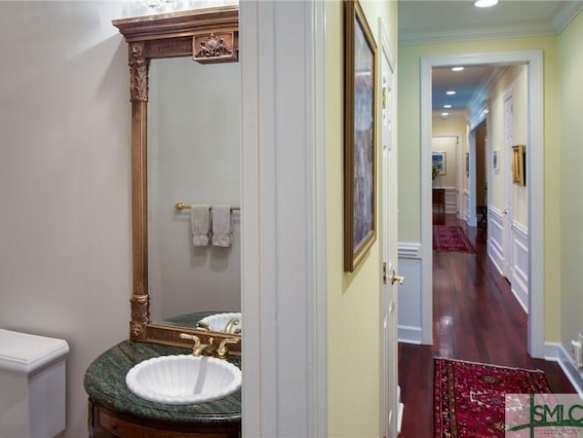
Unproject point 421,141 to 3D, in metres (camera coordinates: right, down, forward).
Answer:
(1.03, -0.62, 3.72)

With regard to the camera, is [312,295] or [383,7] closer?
[312,295]

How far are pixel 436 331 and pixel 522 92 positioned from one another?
252 centimetres

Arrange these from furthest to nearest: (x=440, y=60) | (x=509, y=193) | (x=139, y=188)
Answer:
1. (x=509, y=193)
2. (x=440, y=60)
3. (x=139, y=188)

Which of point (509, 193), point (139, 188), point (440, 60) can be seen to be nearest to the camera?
point (139, 188)

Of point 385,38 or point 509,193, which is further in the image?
point 509,193

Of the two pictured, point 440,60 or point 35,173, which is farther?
point 440,60

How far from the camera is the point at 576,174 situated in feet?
9.76

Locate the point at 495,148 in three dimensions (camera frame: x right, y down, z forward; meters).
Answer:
(3.03, -1.04, 6.97)

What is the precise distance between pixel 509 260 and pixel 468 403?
132 inches

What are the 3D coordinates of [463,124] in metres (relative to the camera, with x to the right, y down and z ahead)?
(4.46, -2.44, 12.18)

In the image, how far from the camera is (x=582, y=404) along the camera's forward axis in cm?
275

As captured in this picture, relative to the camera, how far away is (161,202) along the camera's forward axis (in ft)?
6.15

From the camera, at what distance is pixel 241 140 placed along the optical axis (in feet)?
2.55

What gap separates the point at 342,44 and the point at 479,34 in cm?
302

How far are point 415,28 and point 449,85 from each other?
4125 millimetres

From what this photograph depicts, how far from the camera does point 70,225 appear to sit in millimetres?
1941

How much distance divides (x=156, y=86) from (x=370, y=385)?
135 centimetres

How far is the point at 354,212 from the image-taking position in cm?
105

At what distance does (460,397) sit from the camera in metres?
2.87

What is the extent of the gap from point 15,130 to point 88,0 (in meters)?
0.63

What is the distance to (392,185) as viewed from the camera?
222cm

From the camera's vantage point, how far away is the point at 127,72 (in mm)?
1836
